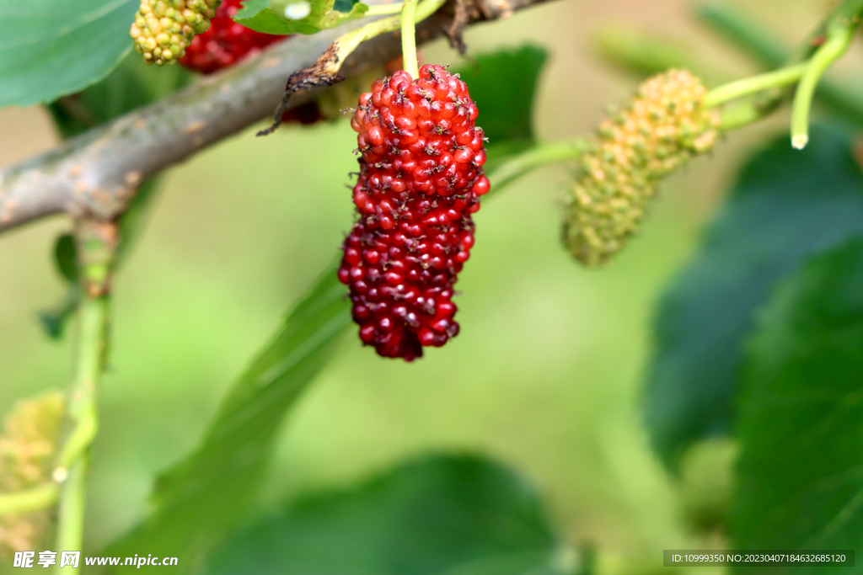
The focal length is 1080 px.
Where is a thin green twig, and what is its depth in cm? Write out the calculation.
Location: (84, 375)
Opposite edges: (67, 549), (100, 223)
Apparent size = √((100 - 67)² + (549 - 223)²) = 328 px
Physical size ≈ 3.5 cm
Distance from the camera = focal length · physical size / apparent size = 1080 · 3.5 / 328 = 11.5 cm
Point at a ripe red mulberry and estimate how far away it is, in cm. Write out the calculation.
Location: (414, 208)
Opposite edges: (398, 355), (426, 66)
Apparent size = √((426 - 398)² + (355 - 66)²) = 290 px
Physical size ≈ 2.6 cm
Distance from the camera = focal length · physical size / apparent size = 1080 · 2.6 / 290 = 9.7 cm
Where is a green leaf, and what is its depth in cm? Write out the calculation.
Location: (243, 432)
Opposite edges: (154, 553), (344, 287)
Apparent size = √((344 - 154)² + (553 - 287)²) = 327 px
Physical size ≈ 3.8 cm
Distance from the camera = focal length · physical size / apparent size = 1080 · 3.8 / 327 = 12.6 cm
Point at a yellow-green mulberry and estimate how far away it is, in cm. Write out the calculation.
Location: (635, 163)
Opposite edges: (572, 252), (694, 77)
Apparent size = √((694 - 572)² + (252 - 77)²) = 213 px
Physical size ≈ 2.4 cm
Distance from the camera = focal length · physical size / apparent size = 1080 · 2.4 / 213 = 12.2 cm
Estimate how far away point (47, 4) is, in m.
0.117
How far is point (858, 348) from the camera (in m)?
0.121
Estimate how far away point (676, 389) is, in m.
0.162
